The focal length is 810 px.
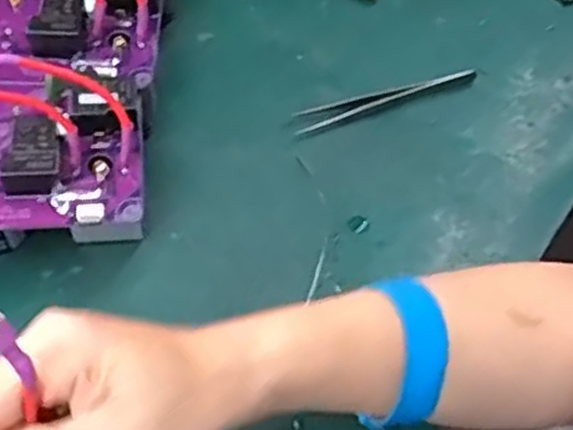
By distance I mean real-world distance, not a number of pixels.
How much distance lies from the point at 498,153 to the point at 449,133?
2.9 cm

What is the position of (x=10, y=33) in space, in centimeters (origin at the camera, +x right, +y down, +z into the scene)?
(-14.7, -9.7, 42.1)

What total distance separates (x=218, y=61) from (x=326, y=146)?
0.284ft

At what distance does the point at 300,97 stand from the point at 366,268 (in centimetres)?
11.4

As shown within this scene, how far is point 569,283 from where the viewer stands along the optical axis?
35.6 cm

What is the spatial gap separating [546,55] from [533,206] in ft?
0.355

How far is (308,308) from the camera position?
0.328 meters

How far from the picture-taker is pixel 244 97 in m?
0.475

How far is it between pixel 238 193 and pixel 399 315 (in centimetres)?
14.5

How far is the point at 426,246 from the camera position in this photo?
1.421 ft

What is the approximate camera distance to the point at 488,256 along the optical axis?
431 millimetres

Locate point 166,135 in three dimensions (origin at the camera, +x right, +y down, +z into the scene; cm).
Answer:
(-6.9, -4.6, 45.9)

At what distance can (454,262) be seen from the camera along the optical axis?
42.8cm

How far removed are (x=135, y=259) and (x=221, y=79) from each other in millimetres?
123

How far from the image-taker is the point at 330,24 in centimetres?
50.0

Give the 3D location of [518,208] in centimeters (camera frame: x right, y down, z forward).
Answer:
(12.3, -0.4, 44.2)

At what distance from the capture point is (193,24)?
49.6 cm

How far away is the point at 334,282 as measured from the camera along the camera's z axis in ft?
1.367
